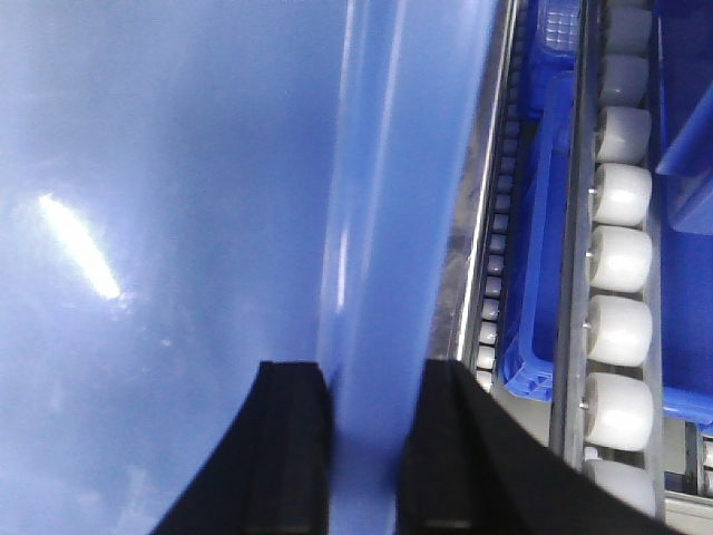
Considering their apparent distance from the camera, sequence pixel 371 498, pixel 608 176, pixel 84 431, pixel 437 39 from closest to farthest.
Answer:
pixel 437 39, pixel 371 498, pixel 84 431, pixel 608 176

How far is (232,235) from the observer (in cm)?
23.1

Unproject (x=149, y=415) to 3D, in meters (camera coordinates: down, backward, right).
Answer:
(0.065, -0.218, -0.081)

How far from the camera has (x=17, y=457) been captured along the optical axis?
0.221 metres

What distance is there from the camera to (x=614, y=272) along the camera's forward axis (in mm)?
260

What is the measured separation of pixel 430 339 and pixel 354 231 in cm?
18.4

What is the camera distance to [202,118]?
0.827 feet

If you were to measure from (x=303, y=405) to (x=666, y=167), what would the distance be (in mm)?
203

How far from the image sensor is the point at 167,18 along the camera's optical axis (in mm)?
265

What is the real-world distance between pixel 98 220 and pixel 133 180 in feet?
0.076

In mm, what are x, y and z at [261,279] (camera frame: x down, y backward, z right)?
(12, -225, -39)

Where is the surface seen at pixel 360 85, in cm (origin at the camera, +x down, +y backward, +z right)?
(-6.7, -22.5, 0.2)

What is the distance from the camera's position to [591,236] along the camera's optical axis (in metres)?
0.267

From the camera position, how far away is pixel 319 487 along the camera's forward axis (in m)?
0.080

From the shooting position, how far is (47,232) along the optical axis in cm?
24.0

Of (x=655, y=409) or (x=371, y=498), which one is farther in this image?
(x=655, y=409)

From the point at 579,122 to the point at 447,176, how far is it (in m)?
0.245

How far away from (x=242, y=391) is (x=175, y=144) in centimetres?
11.5

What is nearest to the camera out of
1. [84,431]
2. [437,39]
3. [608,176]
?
[437,39]

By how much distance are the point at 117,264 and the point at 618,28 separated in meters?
0.290

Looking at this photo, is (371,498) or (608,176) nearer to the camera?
(371,498)

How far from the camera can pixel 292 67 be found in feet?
0.833

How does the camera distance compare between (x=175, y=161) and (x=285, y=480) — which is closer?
(x=285, y=480)
